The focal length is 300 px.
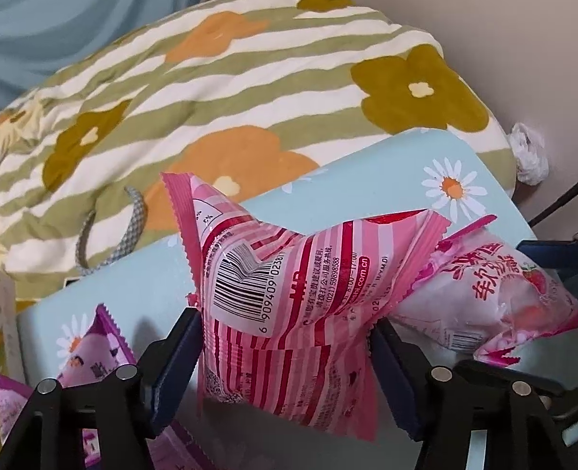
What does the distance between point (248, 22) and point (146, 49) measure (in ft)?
0.98

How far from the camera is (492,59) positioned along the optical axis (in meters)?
0.55

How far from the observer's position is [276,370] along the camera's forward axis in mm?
103

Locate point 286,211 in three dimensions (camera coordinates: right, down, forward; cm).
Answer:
(-0.2, -1.6, 20.2)

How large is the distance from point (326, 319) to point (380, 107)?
50.7 cm

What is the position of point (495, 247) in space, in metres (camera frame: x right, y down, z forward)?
(0.121, 0.007, 0.142)

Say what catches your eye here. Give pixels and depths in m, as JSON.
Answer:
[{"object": "striped pink packet", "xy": [282, 310], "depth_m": 0.098}]

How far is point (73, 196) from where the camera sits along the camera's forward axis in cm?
44.2

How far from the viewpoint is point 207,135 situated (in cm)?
49.3

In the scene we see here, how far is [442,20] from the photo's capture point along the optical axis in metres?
0.63

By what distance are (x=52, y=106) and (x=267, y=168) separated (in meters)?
0.73

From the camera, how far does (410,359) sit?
0.08m

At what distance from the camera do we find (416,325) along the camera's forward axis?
15.2 cm

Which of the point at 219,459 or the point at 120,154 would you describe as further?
the point at 120,154

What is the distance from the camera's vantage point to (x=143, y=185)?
46.5cm

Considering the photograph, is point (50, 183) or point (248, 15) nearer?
point (50, 183)

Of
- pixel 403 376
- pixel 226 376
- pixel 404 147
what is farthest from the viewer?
pixel 404 147

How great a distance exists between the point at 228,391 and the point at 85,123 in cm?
71.7
